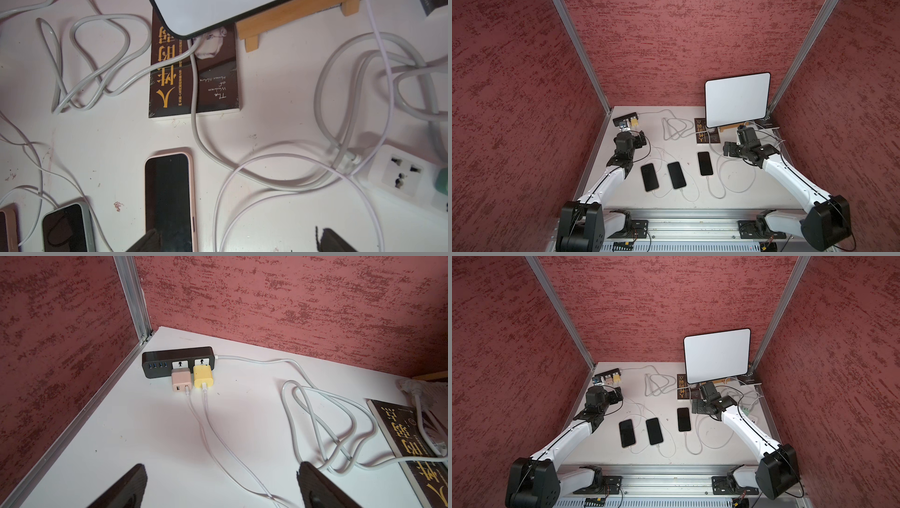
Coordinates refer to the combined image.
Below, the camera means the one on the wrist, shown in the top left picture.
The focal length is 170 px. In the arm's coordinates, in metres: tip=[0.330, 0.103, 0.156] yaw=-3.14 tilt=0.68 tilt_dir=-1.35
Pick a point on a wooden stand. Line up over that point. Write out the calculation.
Wooden stand: pixel (285, 17)
Going straight down, the gripper lands at: (254, 206)
Offset right in the image ≈ 0.045 m
Offset up in the image ≈ 0.225 m
Image right, in the arm's axes = (cos(yaw), sin(yaw)) = (cos(-3.14), sin(-3.14)) = (-1.000, -0.002)
Image up, in the arm's axes = (-sin(yaw), cos(yaw)) = (0.002, -1.000)
Move = offset right · image right + offset up · image up = 0.045 · (-1.000, -0.002) + 0.225 · (0.002, -1.000) = (-0.045, -0.225) m
Target = tip + move = (0.330, 0.103) + (-0.045, -0.225) = (0.285, -0.122) m
Distance to move = √((-0.045)² + (-0.225)²) = 0.229 m
Lined up to begin with (within 0.02 m)? 0.229 ≥ 0.02, so no
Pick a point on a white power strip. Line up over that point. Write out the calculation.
White power strip: pixel (405, 173)
Going straight down, the gripper lands at: (254, 206)
Offset right in the image ≈ 0.165 m
Offset up in the image ≈ 0.040 m
Image right, in the arm's axes = (cos(yaw), sin(yaw)) = (cos(-3.14), sin(-3.14)) = (-1.000, -0.002)
Image up, in the arm's axes = (-sin(yaw), cos(yaw)) = (0.002, -1.000)
Move = offset right · image right + offset up · image up = 0.165 · (-1.000, -0.002) + 0.040 · (0.002, -1.000) = (-0.165, -0.040) m
Target = tip + move = (0.330, 0.103) + (-0.165, -0.040) = (0.165, 0.063) m
Distance to move = √((-0.165)² + (-0.040)²) = 0.170 m
Lined up to begin with (within 0.02 m)? 0.170 ≥ 0.02, so no
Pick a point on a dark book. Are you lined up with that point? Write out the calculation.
Dark book: pixel (169, 74)
Going straight down, the gripper lands at: (254, 206)
Offset right in the image ≈ -0.137 m
Offset up in the image ≈ 0.187 m
Image right, in the arm's axes = (cos(yaw), sin(yaw)) = (cos(-3.14), sin(-3.14)) = (-1.000, -0.002)
Image up, in the arm's axes = (-sin(yaw), cos(yaw)) = (0.002, -1.000)
Move = offset right · image right + offset up · image up = -0.137 · (-1.000, -0.002) + 0.187 · (0.002, -1.000) = (0.137, -0.187) m
Target = tip + move = (0.330, 0.103) + (0.137, -0.187) = (0.467, -0.084) m
Distance to move = √(0.137² + (-0.187)²) = 0.232 m
Lined up (within 0.02 m)? 0.232 ≥ 0.02, so no
